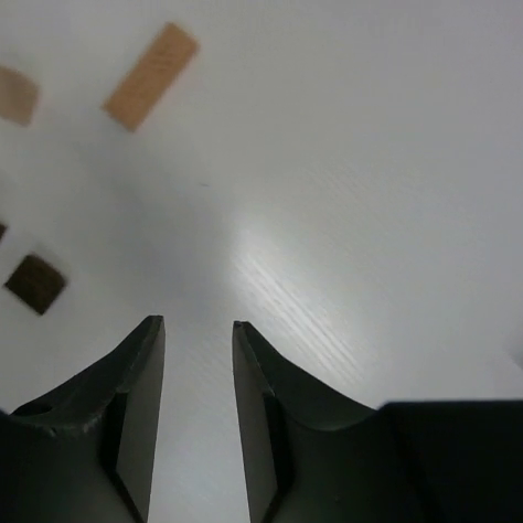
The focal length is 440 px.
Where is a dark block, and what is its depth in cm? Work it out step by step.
Location: (35, 281)
Edges: (18, 268), (56, 298)
Size in the image = sqrt((56 - 18)**2 + (298 - 268)**2) = 48 px
Actual size ~ 3.4 cm
Depth = focal length * actual size / size in the image = 440 * 3.4 / 48 = 31.2 cm
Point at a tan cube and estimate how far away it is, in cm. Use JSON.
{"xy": [3, 93], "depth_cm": 28.3}
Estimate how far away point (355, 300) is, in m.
0.32
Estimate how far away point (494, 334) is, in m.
0.32
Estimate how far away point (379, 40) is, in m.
0.30
